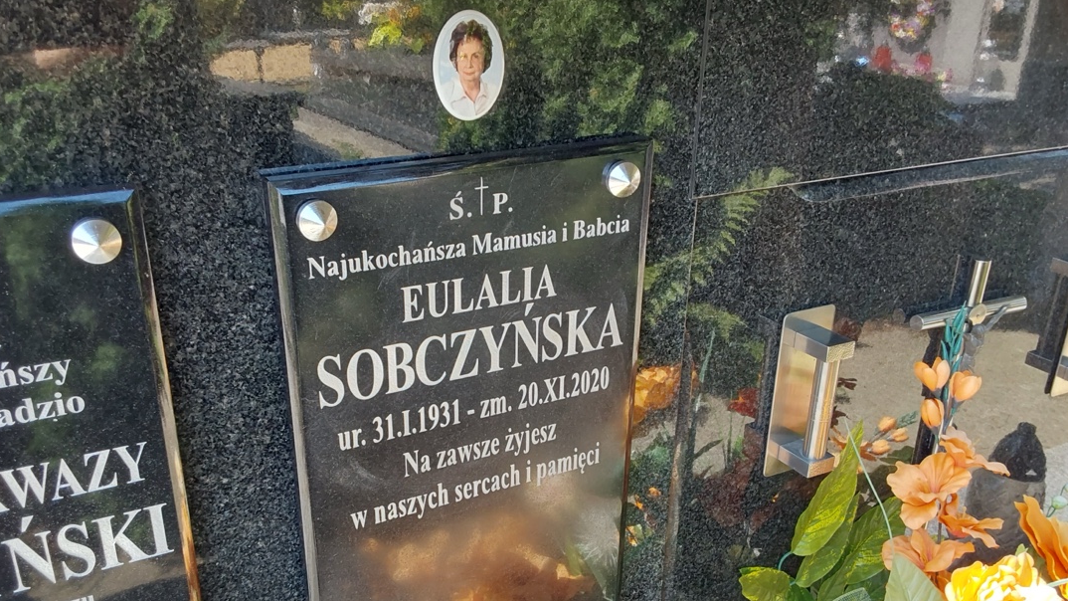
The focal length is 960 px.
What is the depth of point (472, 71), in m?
0.79
